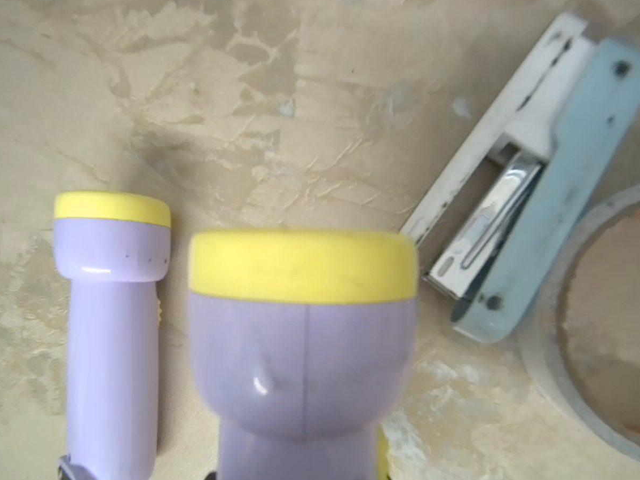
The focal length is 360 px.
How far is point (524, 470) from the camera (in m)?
0.147
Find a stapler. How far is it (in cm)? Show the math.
Pixel: (552, 127)
Endpoints: (463, 142), (582, 210)
Size in the image = √((582 − 463)² + (210 − 142)²) = 137 px
Actual size ≈ 4.4 cm
Depth = focal length × actual size / size in the image = 360 × 4.4 / 137 = 11.6 cm
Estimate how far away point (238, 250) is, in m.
0.064
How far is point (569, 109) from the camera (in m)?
0.119
